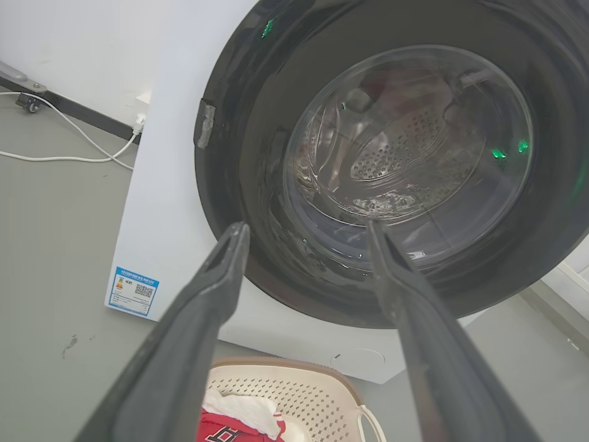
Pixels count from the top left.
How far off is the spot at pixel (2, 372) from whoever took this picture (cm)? 46.5 cm
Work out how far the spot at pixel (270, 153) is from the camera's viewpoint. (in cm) 36.4 cm
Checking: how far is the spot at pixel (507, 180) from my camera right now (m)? 0.373 m
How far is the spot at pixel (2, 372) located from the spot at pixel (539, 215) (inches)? 31.8 in
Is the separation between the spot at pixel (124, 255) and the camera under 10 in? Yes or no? no
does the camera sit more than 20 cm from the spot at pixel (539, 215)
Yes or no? yes
